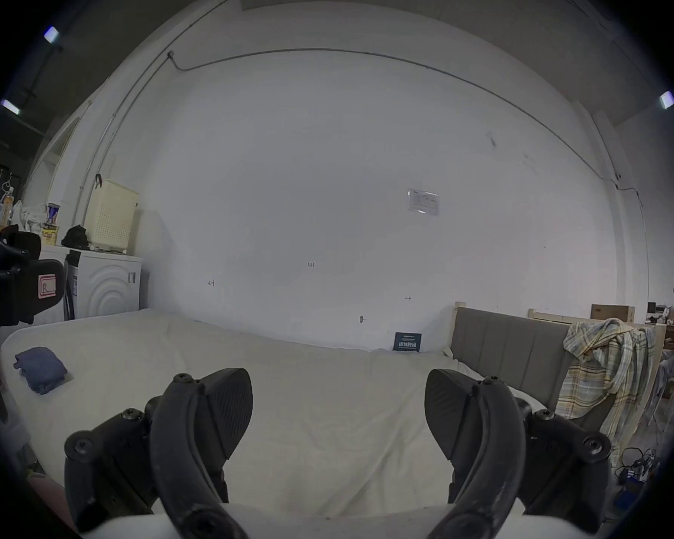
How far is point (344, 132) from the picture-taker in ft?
4.374

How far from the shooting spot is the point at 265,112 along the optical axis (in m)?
1.342

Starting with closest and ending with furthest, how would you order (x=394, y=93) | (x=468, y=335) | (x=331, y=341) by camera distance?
1. (x=468, y=335)
2. (x=331, y=341)
3. (x=394, y=93)

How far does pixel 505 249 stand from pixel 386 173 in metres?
1.079

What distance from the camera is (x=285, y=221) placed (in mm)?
1279

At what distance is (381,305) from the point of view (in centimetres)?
125.2

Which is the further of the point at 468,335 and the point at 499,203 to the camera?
the point at 499,203

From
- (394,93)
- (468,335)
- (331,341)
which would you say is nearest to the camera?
(468,335)

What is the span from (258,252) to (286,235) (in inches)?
7.95

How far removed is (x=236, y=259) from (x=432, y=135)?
1.706 metres

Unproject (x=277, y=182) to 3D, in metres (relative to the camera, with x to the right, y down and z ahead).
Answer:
(-0.392, -0.578, 1.298)

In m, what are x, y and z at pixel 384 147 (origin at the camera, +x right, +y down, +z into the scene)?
(0.335, -0.864, 1.330)

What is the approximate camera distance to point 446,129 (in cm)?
136.0

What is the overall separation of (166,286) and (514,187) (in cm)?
293.5

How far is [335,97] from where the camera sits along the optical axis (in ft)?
4.462

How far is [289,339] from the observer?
1226 mm

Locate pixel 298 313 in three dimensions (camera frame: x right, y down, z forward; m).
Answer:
(-0.232, 0.259, 1.238)

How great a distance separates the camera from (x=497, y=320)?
0.775 meters

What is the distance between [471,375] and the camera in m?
0.757

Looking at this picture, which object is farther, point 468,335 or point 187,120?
point 187,120

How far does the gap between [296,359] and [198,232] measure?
3.607 ft

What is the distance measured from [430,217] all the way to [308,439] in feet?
4.466
